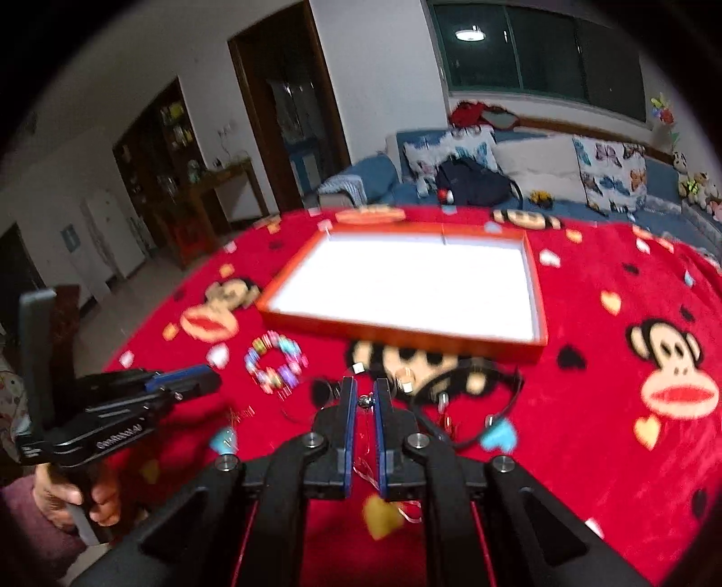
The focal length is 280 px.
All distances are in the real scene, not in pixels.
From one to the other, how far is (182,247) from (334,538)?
3.058 m

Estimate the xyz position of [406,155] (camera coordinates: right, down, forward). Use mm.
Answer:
(284, -1013, 1578)

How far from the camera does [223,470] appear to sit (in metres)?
0.062

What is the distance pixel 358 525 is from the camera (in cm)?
14.1

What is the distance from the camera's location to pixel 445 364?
232 mm

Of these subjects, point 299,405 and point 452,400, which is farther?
point 299,405

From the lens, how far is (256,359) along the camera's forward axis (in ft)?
0.908

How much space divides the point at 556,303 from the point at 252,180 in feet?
8.936

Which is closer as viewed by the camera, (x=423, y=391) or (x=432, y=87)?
(x=423, y=391)

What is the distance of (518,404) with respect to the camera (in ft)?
0.607

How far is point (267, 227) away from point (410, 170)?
138.3 cm

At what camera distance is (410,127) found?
1.625 m

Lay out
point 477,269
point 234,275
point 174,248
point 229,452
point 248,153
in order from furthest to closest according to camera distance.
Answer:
point 174,248 > point 248,153 > point 234,275 > point 477,269 > point 229,452

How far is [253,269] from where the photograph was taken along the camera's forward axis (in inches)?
17.38

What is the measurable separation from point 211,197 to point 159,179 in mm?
1510

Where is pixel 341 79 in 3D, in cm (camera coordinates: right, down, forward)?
(-15.2, -168.1, 147.6)

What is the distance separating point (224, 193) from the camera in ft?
8.309

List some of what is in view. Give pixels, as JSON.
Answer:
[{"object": "thin silver necklace", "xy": [364, 401]}]
